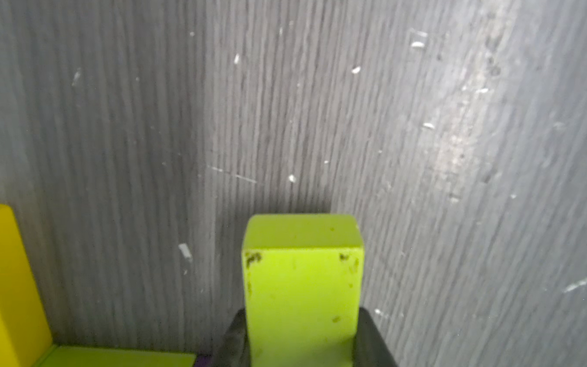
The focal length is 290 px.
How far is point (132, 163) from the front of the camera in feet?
0.310

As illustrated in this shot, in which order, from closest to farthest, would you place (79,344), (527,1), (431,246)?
(527,1) < (431,246) < (79,344)

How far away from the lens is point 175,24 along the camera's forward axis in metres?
0.078

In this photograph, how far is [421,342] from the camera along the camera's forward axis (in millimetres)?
112

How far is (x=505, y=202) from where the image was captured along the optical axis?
0.293 ft

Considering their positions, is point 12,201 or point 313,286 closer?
point 313,286

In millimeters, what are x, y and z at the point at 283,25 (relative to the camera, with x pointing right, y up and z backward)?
(-3, 40, -76)

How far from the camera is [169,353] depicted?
0.405 ft

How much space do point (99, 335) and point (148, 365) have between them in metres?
0.025

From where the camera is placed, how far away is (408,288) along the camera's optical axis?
104mm

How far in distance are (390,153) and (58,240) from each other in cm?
12.0

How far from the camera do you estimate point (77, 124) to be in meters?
0.091

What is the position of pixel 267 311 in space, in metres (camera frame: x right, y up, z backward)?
(-0.006, -0.031, -0.078)

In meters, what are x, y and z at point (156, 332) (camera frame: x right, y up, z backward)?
(-0.054, -0.055, -0.121)

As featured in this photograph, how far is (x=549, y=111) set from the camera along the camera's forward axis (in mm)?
79

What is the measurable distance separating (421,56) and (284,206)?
58mm

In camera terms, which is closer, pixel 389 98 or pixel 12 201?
pixel 389 98

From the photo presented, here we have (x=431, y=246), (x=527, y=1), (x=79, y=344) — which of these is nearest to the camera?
(x=527, y=1)

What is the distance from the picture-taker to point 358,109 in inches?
3.25

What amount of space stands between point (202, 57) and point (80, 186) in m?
0.060

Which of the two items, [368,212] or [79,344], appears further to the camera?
[79,344]

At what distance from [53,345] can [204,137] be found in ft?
0.368

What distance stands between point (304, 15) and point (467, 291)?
9.9 centimetres
